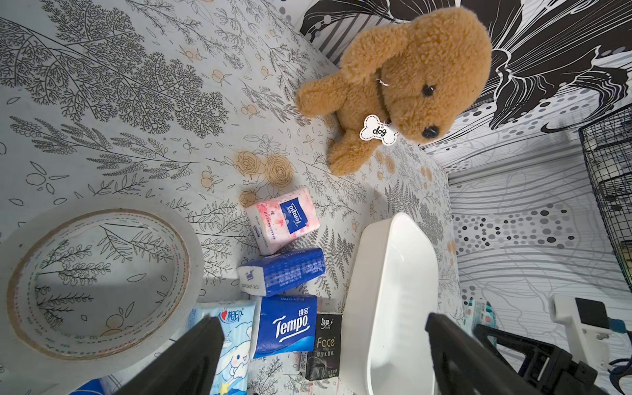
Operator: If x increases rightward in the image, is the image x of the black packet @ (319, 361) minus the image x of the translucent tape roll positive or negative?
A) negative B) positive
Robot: B
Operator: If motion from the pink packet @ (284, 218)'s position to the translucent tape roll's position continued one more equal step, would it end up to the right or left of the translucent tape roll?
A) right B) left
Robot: B
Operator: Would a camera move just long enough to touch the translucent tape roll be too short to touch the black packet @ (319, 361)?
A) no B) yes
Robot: B
